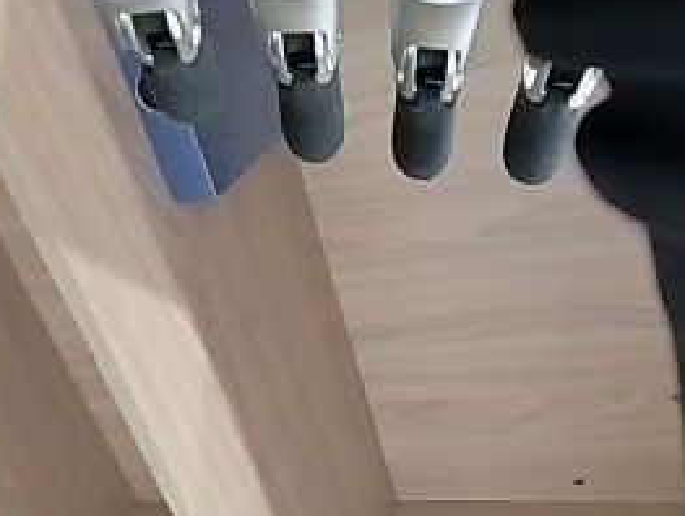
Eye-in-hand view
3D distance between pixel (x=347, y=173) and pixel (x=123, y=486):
547 mm.
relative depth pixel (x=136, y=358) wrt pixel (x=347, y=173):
-269 mm.
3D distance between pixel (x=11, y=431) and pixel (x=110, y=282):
474 mm.
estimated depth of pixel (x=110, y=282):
493 mm.
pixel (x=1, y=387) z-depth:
873 mm.
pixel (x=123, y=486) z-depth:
1043 mm.
